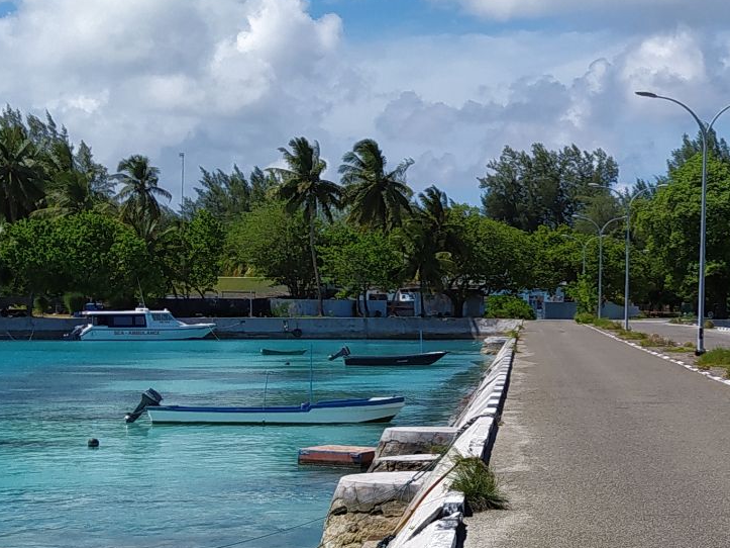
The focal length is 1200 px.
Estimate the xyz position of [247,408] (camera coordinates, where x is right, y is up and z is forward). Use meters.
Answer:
(-3.19, -3.68, 32.47)

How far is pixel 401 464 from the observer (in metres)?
17.7

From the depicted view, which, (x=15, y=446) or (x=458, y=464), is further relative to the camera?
(x=15, y=446)

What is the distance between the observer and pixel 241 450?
28.0 metres

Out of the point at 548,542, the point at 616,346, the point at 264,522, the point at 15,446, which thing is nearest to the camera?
the point at 548,542

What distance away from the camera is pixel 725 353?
3620 centimetres

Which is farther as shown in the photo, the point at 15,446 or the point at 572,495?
the point at 15,446

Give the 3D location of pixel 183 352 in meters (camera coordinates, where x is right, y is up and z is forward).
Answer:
(-11.58, -5.00, 75.80)

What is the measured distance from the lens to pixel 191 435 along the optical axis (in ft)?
103

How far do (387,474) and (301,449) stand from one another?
37.4 feet

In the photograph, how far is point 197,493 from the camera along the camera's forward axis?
2160 cm

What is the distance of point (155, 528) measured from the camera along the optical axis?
18.1m

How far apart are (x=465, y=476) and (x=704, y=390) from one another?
15.2m

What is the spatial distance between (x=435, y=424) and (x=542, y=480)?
19758 millimetres

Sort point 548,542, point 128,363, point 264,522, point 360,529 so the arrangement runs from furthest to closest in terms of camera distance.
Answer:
point 128,363
point 264,522
point 360,529
point 548,542

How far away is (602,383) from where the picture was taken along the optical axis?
2852 centimetres

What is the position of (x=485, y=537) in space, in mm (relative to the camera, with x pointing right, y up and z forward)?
(1012, -2224, 10159)

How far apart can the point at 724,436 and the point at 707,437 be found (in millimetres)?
281

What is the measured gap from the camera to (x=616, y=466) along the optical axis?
46.8 ft

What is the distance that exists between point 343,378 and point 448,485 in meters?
40.5

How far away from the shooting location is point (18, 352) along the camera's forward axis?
74.1 metres

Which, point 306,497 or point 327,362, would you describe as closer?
point 306,497

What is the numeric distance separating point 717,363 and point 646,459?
20887 mm
